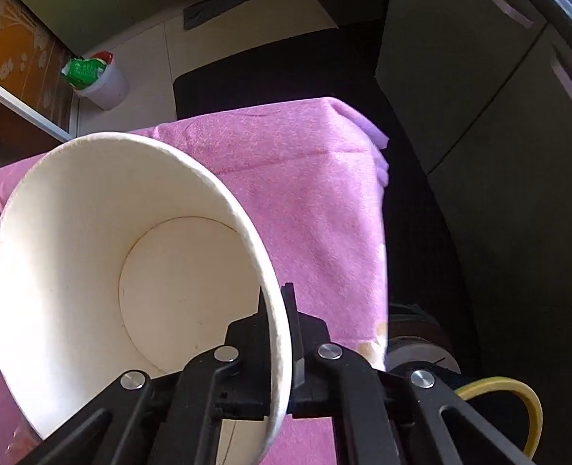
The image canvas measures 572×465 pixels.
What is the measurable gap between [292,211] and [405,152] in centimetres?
80.3

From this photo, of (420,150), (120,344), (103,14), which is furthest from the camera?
(103,14)

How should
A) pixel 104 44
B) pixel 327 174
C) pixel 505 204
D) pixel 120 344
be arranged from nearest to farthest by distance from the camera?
1. pixel 120 344
2. pixel 327 174
3. pixel 505 204
4. pixel 104 44

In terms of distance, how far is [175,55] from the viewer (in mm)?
1124

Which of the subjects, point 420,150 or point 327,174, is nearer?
point 327,174

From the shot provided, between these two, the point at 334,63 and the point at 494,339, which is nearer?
the point at 494,339

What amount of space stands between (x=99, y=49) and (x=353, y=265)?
1738 mm

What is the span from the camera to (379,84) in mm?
902

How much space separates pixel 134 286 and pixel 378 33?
0.938 metres

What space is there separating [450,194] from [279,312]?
79.8 cm

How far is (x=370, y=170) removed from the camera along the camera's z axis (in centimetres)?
22.2

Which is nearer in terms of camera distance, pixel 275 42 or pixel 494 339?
pixel 494 339

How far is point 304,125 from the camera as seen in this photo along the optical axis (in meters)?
0.211

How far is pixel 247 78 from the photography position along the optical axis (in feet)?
3.411

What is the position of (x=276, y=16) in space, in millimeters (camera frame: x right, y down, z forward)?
(-32, -989, 1099)

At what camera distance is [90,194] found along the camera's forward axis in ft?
0.391

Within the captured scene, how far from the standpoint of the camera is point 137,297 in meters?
0.155

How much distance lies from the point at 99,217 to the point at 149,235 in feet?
0.100

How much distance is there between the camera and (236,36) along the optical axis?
1.102 meters

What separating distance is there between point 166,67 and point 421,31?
108.4cm

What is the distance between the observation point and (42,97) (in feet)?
2.870

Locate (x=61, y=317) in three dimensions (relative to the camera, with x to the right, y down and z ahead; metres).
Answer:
(-0.126, 0.050, 0.129)

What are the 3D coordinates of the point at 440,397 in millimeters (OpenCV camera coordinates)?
(40, 42, 60)
